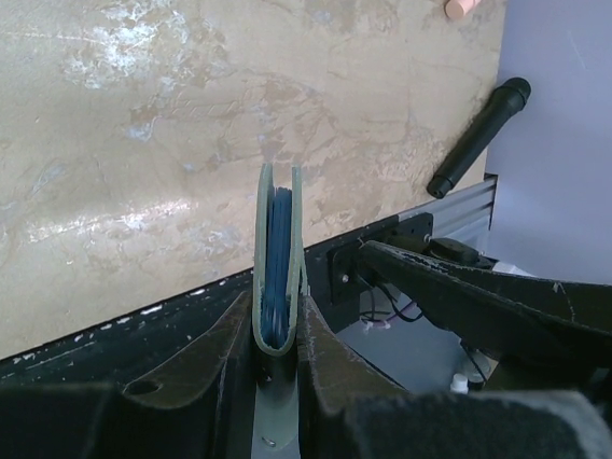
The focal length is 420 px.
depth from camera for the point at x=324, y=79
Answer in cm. 41.1
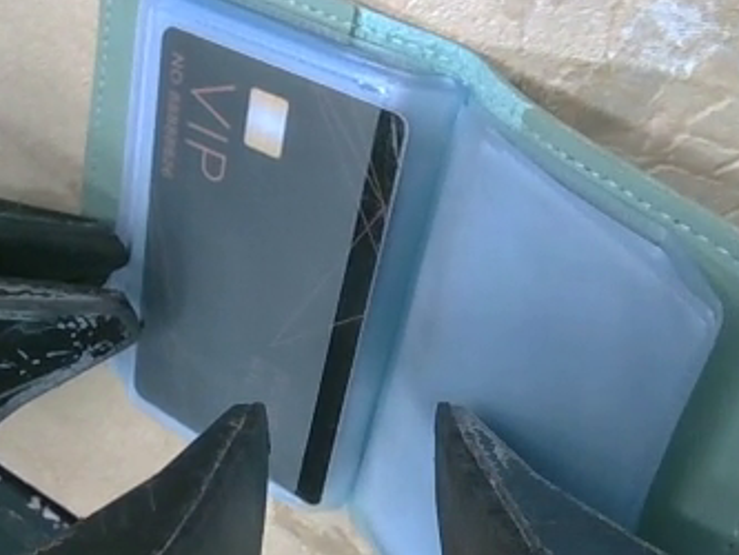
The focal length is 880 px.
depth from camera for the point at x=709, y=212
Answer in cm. 13.4
